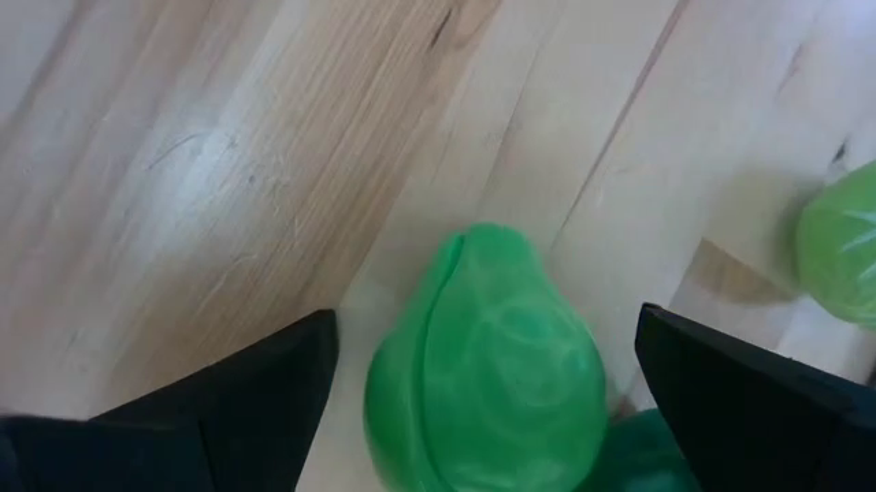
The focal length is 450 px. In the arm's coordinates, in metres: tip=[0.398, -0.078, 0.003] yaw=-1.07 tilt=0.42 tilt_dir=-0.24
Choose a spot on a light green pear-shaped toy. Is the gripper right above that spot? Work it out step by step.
Light green pear-shaped toy: at (482, 358)
Spot straight below the gripper: (483, 328)
Gap right in the image ≈ -0.014 m
Gap up in the image ≈ 0.002 m
Image right, in the arm's axes = (cos(yaw), sin(yaw)) = (cos(-1.07), sin(-1.07)) = (0.480, -0.877)
Image up, in the arm's axes = (-sin(yaw), cos(yaw)) = (0.877, 0.480)
Move = gap right × image right + gap up × image up = -0.014 × (0.480, -0.877) + 0.002 × (0.877, 0.480) = (-0.005, 0.013) m
Goal = tip + move = (0.398, -0.078) + (-0.005, 0.013) = (0.393, -0.065) m
Distance to move = √((-0.005)² + 0.013²) = 0.014 m
Lined up (within 0.02 m)? 0.014 < 0.02, so yes
